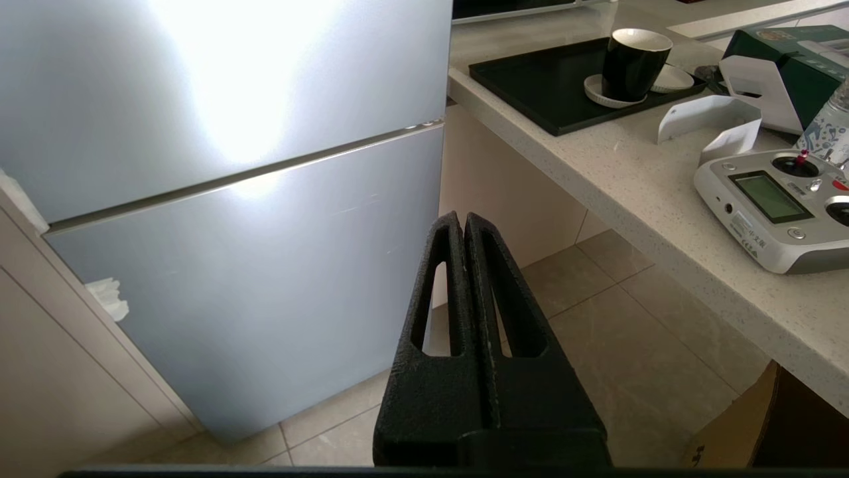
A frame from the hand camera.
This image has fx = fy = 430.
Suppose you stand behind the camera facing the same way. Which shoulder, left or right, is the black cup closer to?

right

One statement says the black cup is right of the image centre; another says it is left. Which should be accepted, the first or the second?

the first

